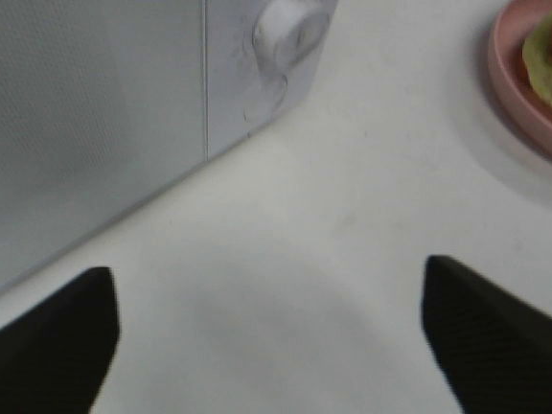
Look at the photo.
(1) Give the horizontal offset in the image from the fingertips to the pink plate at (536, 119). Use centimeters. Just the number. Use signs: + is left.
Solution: -18.1
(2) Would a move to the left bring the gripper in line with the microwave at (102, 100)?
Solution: Yes.
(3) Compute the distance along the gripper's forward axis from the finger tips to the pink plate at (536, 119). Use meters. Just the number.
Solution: 0.218
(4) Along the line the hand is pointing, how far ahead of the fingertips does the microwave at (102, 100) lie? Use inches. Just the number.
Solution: 3.7
